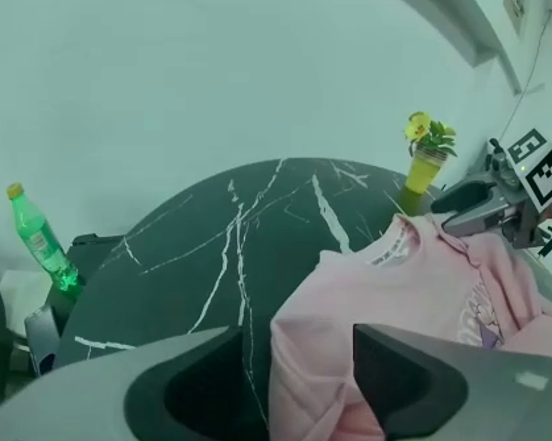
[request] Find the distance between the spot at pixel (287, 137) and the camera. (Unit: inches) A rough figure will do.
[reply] I'd say 25 inches.
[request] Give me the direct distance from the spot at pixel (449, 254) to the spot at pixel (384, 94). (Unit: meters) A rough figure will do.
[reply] About 0.74 meters, straight-line.
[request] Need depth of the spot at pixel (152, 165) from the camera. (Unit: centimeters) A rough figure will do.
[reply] Somewhere near 55 centimeters.
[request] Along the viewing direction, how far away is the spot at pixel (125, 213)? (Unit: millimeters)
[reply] Approximately 603 millimeters.
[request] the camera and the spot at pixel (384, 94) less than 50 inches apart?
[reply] Yes.
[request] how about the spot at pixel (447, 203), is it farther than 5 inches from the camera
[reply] Yes.
